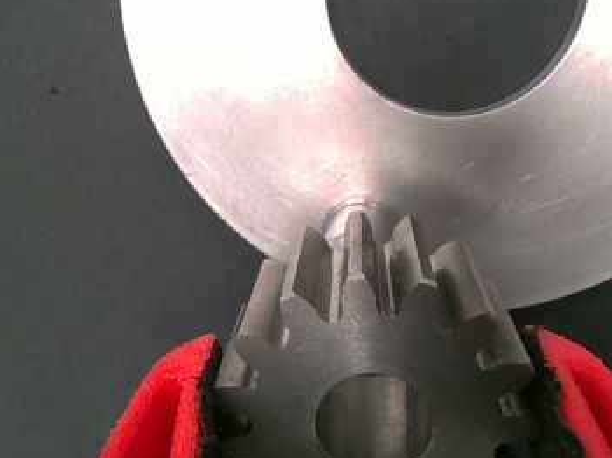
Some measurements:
For this image, is the disc @ (x=219, y=28) less than 6 centimeters away from the camera? Yes or no?
no
How far is the surface at (x=483, y=32) from me, looking through this camera? In centimetres, please.
The surface at (x=483, y=32) lies at roughly 13.6 centimeters from the camera.
What distance separates the surface at (x=483, y=32) from the disc @ (x=219, y=28)? In centimetres, please.
The estimated distance from the disc @ (x=219, y=28) to the surface at (x=483, y=32) is 5.4 centimeters.
How far does the camera sit from the surface at (x=121, y=200)? In centimetres, please.
The distance between the camera and the surface at (x=121, y=200) comes out to 15.8 centimeters.
depth from camera for the surface at (x=287, y=436)
In centimetres, please.
From where the picture was taken, the surface at (x=287, y=436) is about 8.7 centimeters away.
What's the z-distance of the surface at (x=119, y=224) from the camera? In centimetres, please.
The surface at (x=119, y=224) lies at roughly 16.0 centimeters from the camera.
Guess how far the surface at (x=133, y=152) is from the lens. In centimetres, please.
In camera coordinates, the surface at (x=133, y=152) has a depth of 15.4 centimeters.
Calculate the distance from the surface at (x=133, y=152) to the surface at (x=572, y=235). In centimetres, please.
Between the surface at (x=133, y=152) and the surface at (x=572, y=235), the distance is 9.8 centimeters.
